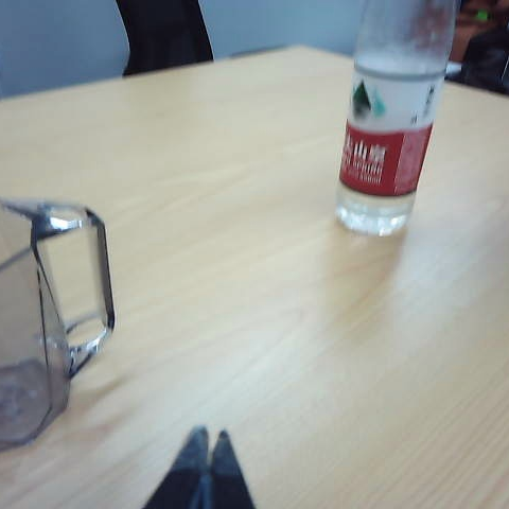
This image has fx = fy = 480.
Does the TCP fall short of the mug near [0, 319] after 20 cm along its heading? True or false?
False
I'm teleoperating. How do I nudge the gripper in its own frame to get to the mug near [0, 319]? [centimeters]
Left: 9.1 cm, then down: 3.3 cm, then forward: 8.6 cm
